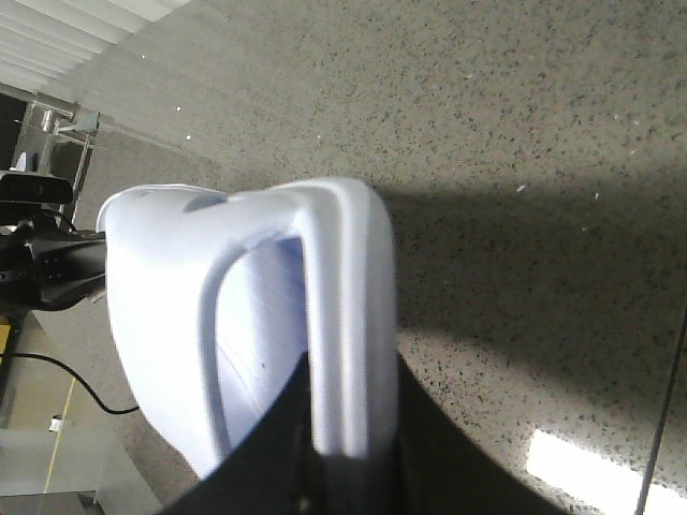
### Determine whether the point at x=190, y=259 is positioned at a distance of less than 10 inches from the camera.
Yes

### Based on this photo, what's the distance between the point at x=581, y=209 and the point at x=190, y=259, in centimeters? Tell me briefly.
The Euclidean distance from the point at x=581, y=209 to the point at x=190, y=259 measures 21.3 centimeters.

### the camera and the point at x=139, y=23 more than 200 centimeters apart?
No

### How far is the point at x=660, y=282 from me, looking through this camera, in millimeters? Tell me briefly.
Along the camera's viewing axis, the point at x=660, y=282 is 239 millimeters out.

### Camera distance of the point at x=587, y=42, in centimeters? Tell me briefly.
From the lens, the point at x=587, y=42 is about 29.6 centimeters away.

